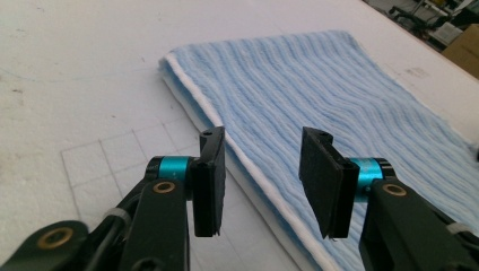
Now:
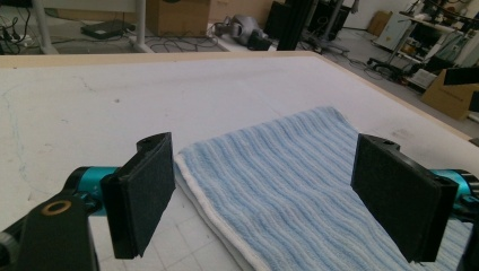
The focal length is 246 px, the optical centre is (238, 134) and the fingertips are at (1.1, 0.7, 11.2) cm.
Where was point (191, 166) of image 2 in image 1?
[185, 65]
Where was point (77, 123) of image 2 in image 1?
[55, 14]
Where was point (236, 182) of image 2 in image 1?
[232, 90]
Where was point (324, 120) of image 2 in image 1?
[336, 44]
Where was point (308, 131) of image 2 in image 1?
[316, 53]
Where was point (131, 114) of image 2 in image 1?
[119, 13]
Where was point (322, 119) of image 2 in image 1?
[334, 43]
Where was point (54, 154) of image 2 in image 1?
[28, 40]
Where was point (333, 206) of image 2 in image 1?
[333, 123]
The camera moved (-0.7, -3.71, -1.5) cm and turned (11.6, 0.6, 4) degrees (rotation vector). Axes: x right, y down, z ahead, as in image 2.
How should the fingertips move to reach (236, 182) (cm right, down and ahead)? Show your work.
In image 1: (232, 90)
Lens distortion: small
Without the rotation = (232, 90) rotated by (-11.6, -0.6, -4) degrees = (228, 141)
Disparity in y = 141 - 182 = -41 px
Pixels from centre = 141 - 134 = 7 px
Depth = (focal length × move down - pixels from centre × move ahead) / disparity = (246 × (-3.71) - 7 × (-1.5)) / (-41) = (-912.66 - (-10.5)) / (-41) = -902.16 / (-41) = 22.0 cm
Right of the camera = (x - centre x) × depth / focal length = (236 - 238) × 22.0 / 246 = -0.2 cm
Down from the camera = (y - centre y) × depth / focal length = (182 - 134) × 22.0 / 246 = 4.3 cm
From the fingertips = (right, down, depth) - fingertips = (-0.2, 4.3, 22.0) - (1.1, 0.7, 11.2) = (-1.3, 3.6, 10.8) cm
Between the fingers? no
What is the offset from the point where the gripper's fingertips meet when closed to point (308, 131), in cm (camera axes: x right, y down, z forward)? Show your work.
In image 1: (316, 53)
Lens distortion: small
Without the rotation = (316, 53) rotated by (-11.6, -0.6, -4) degrees = (306, 101)
Disparity in y = 101 - 131 = -30 px
Pixels from centre = 101 - 134 = -33 px
Depth = (focal length × move down - pixels from centre × move ahead) / disparity = (246 × (-3.71) - (-33) × (-1.5)) / (-30) = (-912.66 - 49.5) / (-30) = -962.16 / (-30) = 32.1 cm
Right of the camera ≈ 9.3 cm
Down from the camera ≈ -0.4 cm
From the fingertips = (right, down, depth) - fingertips = (9.3, -0.4, 32.1) - (1.1, 0.7, 11.2) = (8.2, -1.1, 20.9) cm
Between the fingers? no
